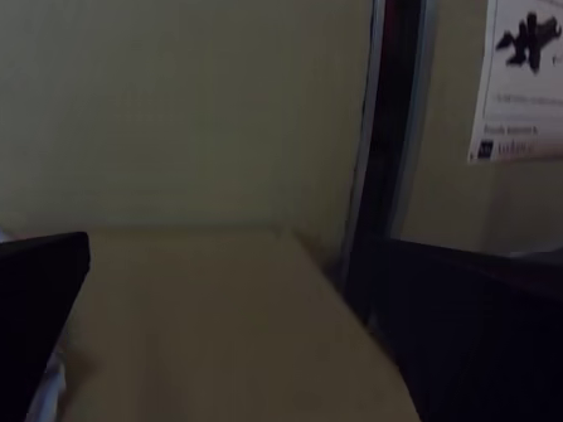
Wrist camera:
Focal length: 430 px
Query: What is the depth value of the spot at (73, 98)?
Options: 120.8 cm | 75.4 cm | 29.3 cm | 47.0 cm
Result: 47.0 cm
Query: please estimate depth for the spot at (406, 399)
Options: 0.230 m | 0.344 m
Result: 0.344 m
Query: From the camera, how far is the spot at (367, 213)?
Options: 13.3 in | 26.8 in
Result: 26.8 in
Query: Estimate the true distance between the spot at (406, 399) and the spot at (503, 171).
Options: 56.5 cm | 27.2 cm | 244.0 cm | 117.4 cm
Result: 56.5 cm
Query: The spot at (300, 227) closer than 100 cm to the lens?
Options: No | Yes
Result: Yes
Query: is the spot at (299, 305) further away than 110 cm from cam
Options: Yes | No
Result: No
